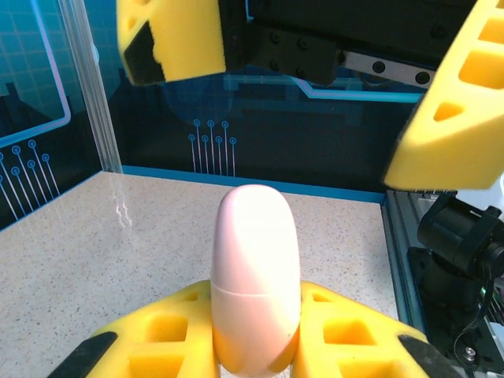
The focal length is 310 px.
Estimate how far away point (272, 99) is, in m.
0.68
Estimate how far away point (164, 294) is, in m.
0.44
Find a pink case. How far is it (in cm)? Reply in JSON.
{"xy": [256, 276], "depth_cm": 6.0}
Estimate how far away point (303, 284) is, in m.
0.08
